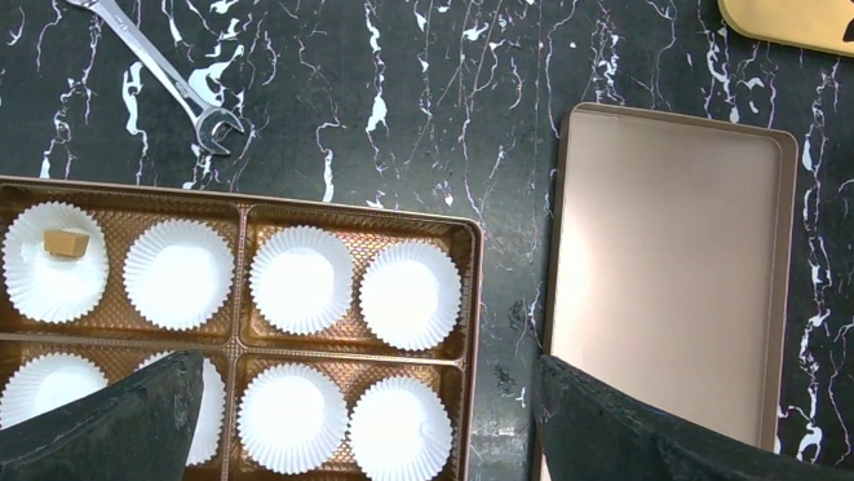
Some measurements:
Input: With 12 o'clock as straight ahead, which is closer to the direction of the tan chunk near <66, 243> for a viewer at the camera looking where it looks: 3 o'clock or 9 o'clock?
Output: 9 o'clock
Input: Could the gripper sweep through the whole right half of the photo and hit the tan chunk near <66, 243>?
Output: No
